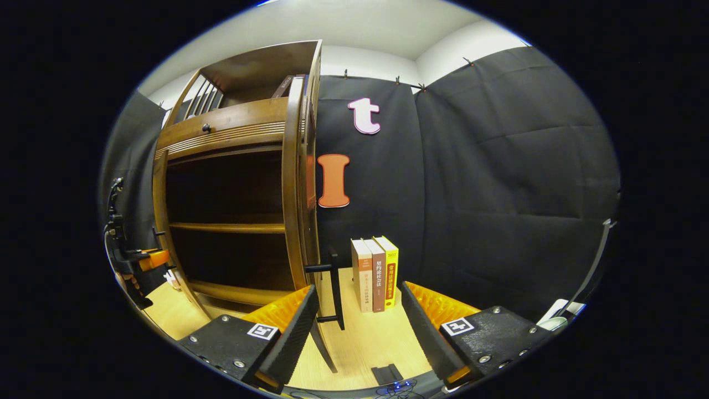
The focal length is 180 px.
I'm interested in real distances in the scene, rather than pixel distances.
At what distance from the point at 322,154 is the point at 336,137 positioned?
14.5cm

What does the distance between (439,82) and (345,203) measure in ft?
3.940

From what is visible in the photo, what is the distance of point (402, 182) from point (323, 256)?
2.272 ft

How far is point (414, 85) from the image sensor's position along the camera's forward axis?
108.9 centimetres

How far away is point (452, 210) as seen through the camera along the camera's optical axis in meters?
0.900

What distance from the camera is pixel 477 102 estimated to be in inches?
25.67

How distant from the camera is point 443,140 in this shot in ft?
3.102

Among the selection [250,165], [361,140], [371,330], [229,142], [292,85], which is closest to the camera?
[292,85]

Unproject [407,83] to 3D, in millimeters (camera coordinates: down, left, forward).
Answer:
(-1072, -406, 1053)

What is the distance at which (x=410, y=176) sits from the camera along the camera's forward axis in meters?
1.044

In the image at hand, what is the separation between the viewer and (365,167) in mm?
997

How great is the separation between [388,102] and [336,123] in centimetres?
42.6

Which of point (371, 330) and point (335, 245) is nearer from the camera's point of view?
point (371, 330)

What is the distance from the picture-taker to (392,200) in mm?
1032

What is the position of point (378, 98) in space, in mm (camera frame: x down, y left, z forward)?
(-816, -154, 1006)

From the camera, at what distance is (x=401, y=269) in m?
1.056

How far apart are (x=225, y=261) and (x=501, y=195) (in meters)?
1.429

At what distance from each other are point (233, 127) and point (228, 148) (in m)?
0.069

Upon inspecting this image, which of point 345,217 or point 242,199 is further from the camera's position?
point 345,217

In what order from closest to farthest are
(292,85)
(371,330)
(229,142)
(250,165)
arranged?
(292,85), (229,142), (371,330), (250,165)

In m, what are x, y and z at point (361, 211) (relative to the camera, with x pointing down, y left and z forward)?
(0.050, -0.031, 1.009)

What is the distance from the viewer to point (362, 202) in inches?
39.62

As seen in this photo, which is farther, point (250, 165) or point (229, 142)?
point (250, 165)
